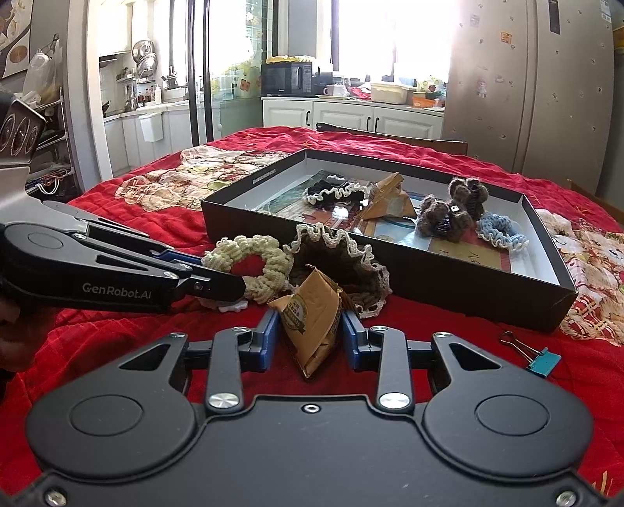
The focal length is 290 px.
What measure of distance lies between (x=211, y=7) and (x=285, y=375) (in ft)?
7.218

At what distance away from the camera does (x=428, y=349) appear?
85 mm

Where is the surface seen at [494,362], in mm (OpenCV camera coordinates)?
(52, 33, 65)

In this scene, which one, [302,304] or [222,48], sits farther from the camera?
[222,48]

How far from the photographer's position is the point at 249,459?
0.131 feet

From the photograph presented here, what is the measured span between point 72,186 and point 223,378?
164.1 centimetres

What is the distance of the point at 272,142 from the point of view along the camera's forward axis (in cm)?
58.8

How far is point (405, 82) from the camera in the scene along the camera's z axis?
1.794m

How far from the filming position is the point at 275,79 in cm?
195.0

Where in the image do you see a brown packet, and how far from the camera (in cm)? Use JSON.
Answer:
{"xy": [312, 320], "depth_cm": 13.1}

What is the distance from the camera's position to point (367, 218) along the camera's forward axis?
0.963 ft

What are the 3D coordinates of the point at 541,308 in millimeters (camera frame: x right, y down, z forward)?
(163, 44, 153)

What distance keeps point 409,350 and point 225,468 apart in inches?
2.63

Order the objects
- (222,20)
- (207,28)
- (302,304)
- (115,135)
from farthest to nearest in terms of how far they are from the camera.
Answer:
(115,135), (222,20), (207,28), (302,304)

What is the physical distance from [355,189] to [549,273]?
21.4cm

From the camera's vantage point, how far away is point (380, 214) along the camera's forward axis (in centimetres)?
28.7

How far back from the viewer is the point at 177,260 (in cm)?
16.5

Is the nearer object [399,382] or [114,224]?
[399,382]
